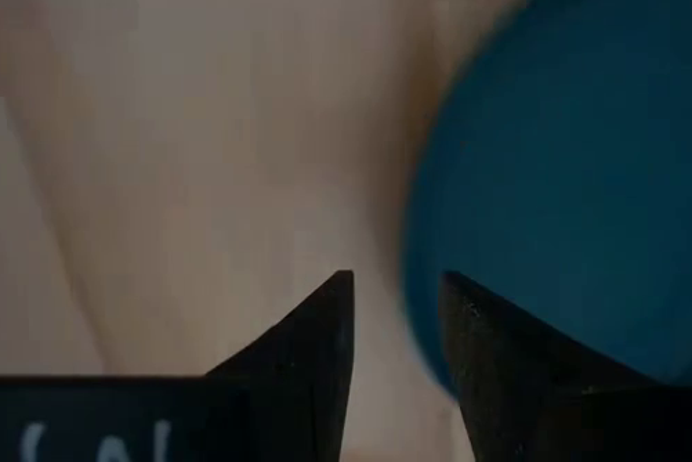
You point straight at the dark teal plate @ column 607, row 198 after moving 9 centimeters right and 0 centimeters up.
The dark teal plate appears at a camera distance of 18 centimeters.
